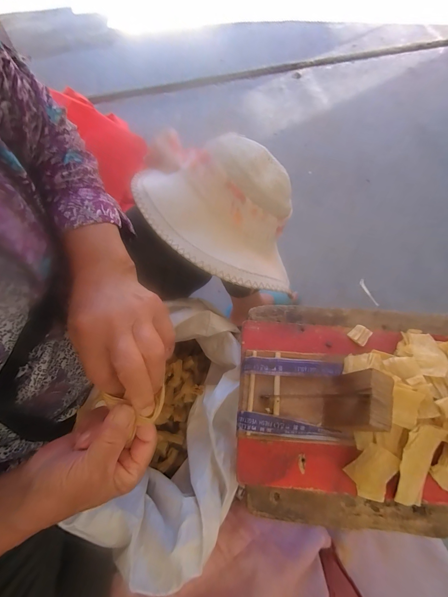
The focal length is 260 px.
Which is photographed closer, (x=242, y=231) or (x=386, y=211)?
(x=242, y=231)

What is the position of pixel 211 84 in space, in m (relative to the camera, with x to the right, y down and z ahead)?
(-0.071, -0.953, 1.316)

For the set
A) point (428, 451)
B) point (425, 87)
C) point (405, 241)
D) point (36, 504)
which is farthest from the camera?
point (425, 87)

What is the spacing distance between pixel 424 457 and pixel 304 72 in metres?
1.70

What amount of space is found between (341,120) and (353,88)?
0.780 ft

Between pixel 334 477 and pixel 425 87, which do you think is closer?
pixel 334 477

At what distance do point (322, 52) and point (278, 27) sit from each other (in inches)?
10.85

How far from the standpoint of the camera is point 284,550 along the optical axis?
400 millimetres

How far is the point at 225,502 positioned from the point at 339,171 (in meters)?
1.16

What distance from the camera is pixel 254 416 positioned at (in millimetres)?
241

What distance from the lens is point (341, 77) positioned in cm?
143.5

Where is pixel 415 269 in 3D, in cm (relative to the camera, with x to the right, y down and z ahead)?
(60.7, -7.8, 90.0)

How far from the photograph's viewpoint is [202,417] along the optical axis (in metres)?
0.42

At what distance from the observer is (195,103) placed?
1.26m

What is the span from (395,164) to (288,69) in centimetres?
73.9

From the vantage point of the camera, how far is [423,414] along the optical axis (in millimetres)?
234

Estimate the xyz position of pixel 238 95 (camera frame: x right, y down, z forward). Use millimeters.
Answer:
(55, -906, 1324)

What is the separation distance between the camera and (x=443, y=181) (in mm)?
1076

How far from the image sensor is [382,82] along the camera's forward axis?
133.2cm

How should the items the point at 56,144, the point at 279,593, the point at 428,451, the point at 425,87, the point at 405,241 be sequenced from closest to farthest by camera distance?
the point at 428,451 < the point at 56,144 < the point at 279,593 < the point at 405,241 < the point at 425,87

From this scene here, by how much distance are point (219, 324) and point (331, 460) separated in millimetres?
205

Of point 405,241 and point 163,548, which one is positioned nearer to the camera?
point 163,548

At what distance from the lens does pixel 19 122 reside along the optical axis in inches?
9.45
